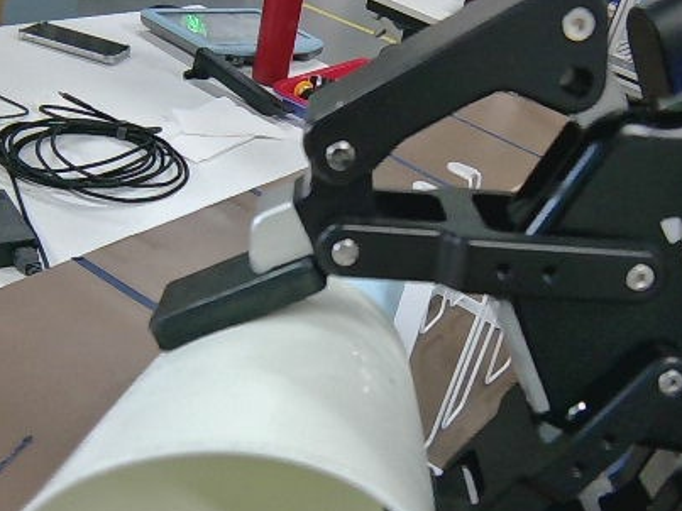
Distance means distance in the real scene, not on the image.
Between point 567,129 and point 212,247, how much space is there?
2.087 feet

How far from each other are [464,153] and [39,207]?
57.3 centimetres

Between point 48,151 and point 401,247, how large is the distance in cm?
94.3

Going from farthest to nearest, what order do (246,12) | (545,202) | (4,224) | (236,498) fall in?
(246,12)
(4,224)
(236,498)
(545,202)

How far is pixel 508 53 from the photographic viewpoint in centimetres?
14.0

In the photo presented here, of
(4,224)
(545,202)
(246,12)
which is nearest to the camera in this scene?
(545,202)

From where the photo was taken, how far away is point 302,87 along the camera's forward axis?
131.9 centimetres

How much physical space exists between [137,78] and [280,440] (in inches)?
48.61

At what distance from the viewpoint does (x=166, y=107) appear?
1204mm

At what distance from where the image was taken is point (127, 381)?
1.947ft

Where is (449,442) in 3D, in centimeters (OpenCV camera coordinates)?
(8.5, 14.7, 61.0)

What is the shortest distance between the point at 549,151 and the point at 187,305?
82mm

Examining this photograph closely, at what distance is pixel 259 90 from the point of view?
50.01 inches

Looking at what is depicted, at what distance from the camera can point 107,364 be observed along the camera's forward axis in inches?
23.85

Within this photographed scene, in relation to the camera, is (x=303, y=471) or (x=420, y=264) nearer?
(x=420, y=264)

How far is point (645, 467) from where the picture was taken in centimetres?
18.8

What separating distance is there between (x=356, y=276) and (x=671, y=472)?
96 mm

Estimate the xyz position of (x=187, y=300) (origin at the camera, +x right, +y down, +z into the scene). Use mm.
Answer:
(-31, 9, 162)

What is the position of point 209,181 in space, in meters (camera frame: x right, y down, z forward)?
(-0.173, -0.097, 1.043)

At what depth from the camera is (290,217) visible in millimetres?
153

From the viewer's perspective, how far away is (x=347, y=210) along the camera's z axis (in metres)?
0.154

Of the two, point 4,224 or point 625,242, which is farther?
point 4,224

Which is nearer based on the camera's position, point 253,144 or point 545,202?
point 545,202
